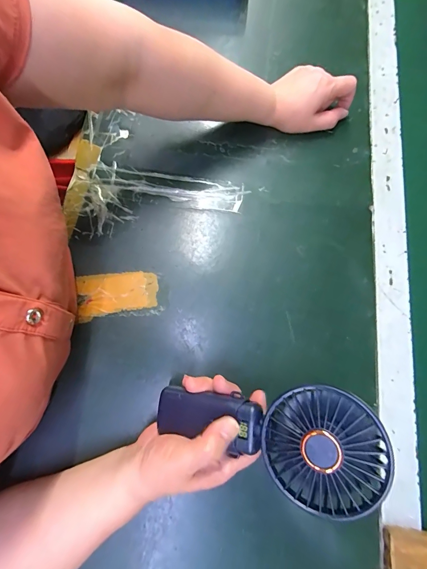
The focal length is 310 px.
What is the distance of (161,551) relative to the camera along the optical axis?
0.313 metres

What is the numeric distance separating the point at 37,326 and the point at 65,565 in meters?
0.196

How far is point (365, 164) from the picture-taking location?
0.429 m

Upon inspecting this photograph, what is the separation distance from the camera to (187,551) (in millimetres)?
320

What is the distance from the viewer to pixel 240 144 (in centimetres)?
42.9

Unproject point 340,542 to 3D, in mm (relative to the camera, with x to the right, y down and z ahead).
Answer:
(129, 262, 330)

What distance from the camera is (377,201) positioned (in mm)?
417

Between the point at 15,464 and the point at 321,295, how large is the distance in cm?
37.7

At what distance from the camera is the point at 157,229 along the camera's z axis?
0.393 m

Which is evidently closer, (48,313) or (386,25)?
(48,313)

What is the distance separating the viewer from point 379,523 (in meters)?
0.330

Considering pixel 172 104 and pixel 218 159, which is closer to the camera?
pixel 172 104

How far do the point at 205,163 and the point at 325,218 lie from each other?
172 mm

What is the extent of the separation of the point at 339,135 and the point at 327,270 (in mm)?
204

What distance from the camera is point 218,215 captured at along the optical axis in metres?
0.400

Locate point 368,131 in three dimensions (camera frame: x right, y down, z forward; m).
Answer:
(0.214, -0.214, 0.442)

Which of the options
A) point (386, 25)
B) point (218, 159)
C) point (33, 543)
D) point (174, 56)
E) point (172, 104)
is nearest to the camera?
point (33, 543)

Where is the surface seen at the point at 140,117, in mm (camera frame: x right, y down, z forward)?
(-103, -237, 433)

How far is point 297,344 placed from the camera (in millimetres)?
358

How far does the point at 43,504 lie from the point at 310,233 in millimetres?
392

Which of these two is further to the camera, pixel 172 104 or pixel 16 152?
pixel 172 104

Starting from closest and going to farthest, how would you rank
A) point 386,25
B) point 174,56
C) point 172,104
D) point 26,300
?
point 26,300 < point 174,56 < point 172,104 < point 386,25

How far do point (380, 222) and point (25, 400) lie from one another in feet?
1.398
